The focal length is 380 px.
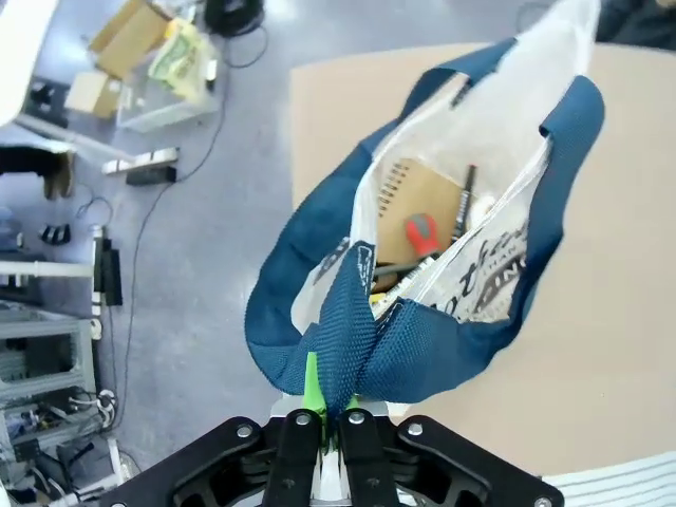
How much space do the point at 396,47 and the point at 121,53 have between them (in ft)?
4.659

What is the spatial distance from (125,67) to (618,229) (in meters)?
2.235

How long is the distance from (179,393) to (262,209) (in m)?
0.904

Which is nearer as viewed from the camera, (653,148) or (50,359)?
(653,148)

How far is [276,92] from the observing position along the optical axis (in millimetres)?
1462

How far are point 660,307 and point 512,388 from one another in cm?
25.1

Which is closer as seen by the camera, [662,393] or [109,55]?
[662,393]

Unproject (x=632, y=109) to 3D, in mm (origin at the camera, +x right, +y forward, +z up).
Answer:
(421, 411, 241)

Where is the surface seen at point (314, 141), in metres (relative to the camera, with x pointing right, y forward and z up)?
(-0.043, 0.504, 0.183)

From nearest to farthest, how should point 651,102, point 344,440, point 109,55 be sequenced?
point 344,440
point 651,102
point 109,55

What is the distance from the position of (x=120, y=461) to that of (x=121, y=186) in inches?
58.14

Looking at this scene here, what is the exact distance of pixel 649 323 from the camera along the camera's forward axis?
0.412 meters

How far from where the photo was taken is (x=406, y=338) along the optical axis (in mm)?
128

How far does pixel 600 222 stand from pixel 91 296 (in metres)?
2.126

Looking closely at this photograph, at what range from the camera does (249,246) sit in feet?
4.823

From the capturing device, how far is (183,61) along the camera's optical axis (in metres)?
1.407

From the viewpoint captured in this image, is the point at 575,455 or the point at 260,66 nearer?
the point at 575,455

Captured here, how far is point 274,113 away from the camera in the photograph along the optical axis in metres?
1.461

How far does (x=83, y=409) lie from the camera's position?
1581mm

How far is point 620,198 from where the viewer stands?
0.423 m

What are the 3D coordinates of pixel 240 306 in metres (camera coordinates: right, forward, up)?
(-0.419, 1.473, -0.132)

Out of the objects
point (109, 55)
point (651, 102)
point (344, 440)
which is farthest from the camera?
point (109, 55)

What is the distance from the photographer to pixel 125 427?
5.421 ft
